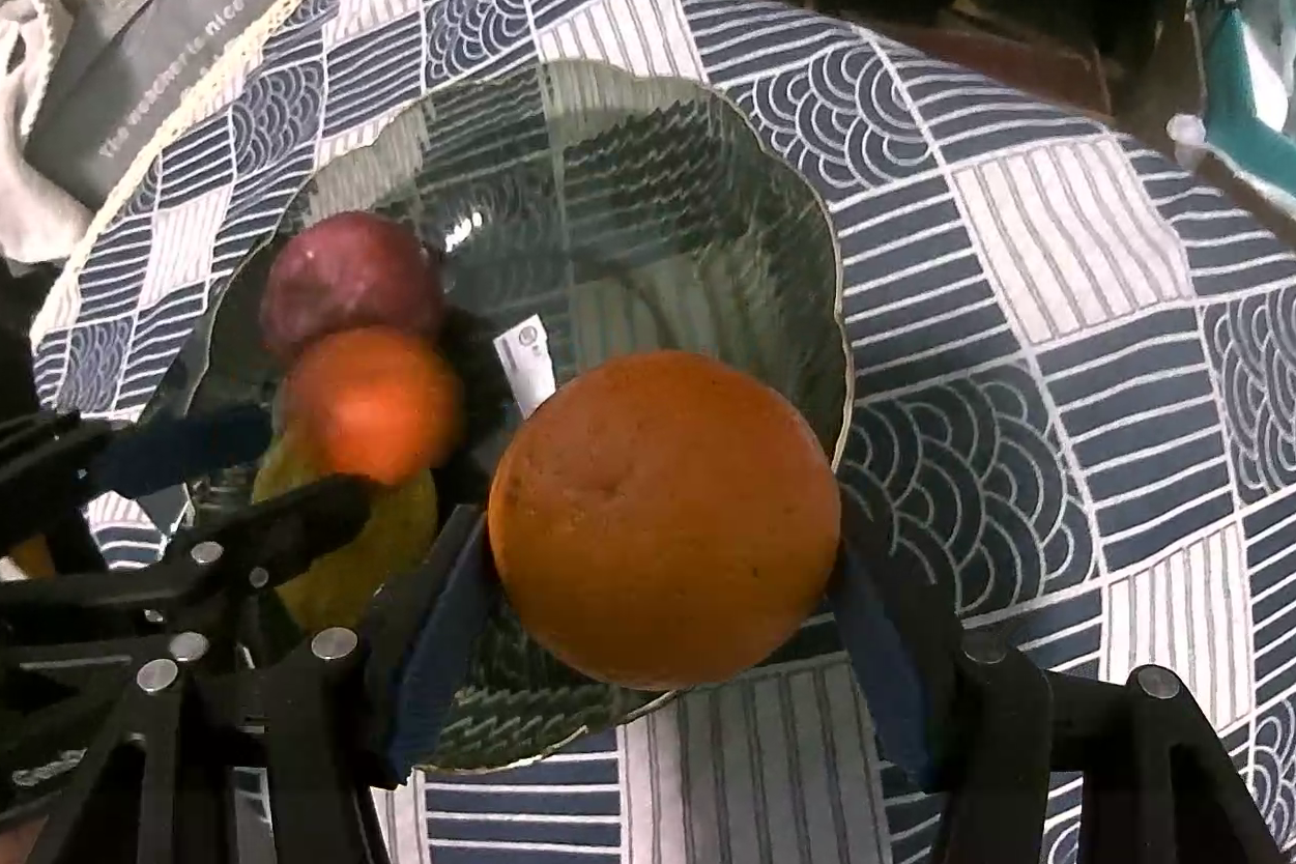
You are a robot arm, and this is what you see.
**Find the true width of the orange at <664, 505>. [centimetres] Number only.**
5.6

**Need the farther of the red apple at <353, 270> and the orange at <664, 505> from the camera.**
red apple

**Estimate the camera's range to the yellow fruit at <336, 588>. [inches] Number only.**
6.3

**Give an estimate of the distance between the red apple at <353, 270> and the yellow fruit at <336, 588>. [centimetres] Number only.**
10.4

